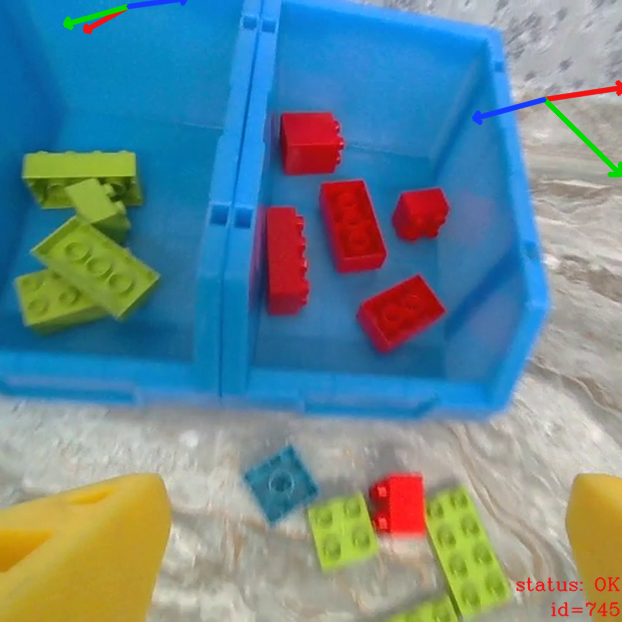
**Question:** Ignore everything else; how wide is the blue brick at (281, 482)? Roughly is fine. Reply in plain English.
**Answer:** That'd be about 30 mm.

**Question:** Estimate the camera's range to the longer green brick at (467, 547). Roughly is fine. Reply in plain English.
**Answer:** Depth: 286 mm.

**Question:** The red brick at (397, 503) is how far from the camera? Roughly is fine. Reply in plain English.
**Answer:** Maybe 268 mm.

